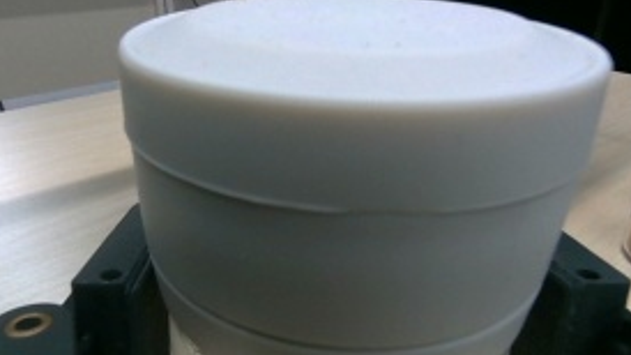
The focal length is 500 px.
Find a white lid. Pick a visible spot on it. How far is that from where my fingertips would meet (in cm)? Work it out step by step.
Where the fingertips would meet: at (325, 222), depth ≈ 11.4 cm
White lid: at (358, 144), depth ≈ 4.3 cm
Forward = object depth - fingertip depth = 4.3 - 11.4 = -7.1 cm
Right of the fingertips ≈ -0.3 cm
Down from the fingertips ≈ -1.1 cm
Distance = √(forward² + right² + down²) = √((-7.1)² + (-0.3)² + (-1.1)²) = 7.2 cm
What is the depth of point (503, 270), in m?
0.053
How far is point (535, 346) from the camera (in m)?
0.074
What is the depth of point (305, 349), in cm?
5.7
